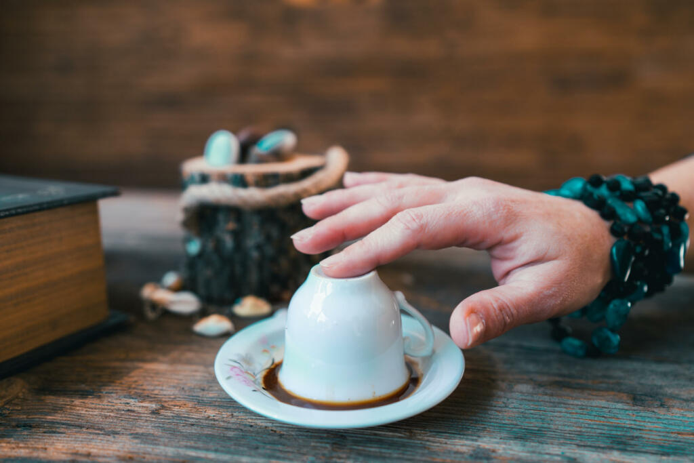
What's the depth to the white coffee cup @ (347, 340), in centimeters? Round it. around 33 cm
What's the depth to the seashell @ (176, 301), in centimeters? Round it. around 46 cm
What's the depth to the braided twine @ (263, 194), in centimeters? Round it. around 47 cm
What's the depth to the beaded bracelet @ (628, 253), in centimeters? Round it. around 38 cm
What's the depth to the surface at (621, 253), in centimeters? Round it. around 38 cm
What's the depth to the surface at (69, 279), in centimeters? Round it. around 40 cm
